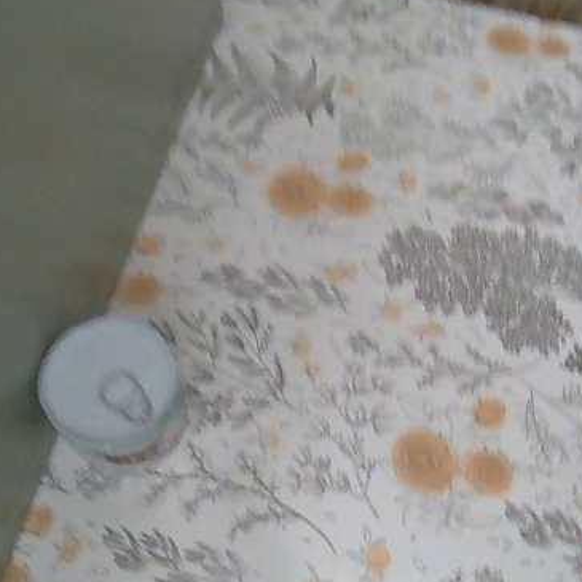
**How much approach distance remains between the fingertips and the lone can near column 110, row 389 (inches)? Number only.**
8.8

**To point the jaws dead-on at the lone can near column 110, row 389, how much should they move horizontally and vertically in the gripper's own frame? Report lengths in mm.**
89 to the left, then 110 down

